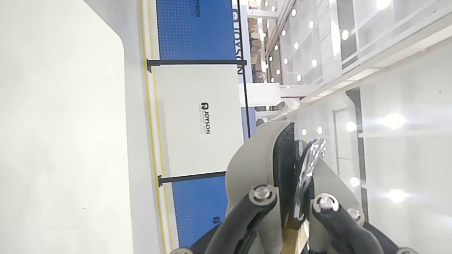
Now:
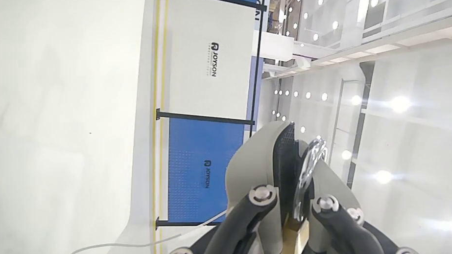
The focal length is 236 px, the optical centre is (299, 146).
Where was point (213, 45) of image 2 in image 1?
[203, 105]
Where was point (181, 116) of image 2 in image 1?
[183, 178]
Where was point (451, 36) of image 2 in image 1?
[424, 48]
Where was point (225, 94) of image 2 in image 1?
[222, 148]
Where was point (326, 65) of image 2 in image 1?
[315, 100]
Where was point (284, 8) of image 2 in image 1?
[265, 58]
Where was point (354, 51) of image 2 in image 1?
[337, 82]
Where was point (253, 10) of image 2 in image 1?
[234, 66]
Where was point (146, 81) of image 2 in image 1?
[145, 151]
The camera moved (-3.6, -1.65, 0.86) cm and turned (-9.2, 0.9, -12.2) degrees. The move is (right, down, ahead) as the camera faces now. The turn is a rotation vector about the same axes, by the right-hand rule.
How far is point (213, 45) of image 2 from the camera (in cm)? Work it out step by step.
In image 1: (203, 105)
Lens distortion: small
Corrected for the turn = (203, 105) rotated by (9.2, -0.9, 12.2) degrees = (209, 43)
Shift in x = 209 - 213 = -4 px, too small to triangulate
Depth by eye ~ 266.5 cm
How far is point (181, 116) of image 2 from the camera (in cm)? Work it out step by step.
In image 1: (183, 178)
Lens distortion: small
Corrected for the turn = (183, 178) rotated by (9.2, -0.9, 12.2) degrees = (178, 115)
Shift in x = 178 - 181 = -3 px, too small to triangulate
Depth by eye ~ 283.1 cm
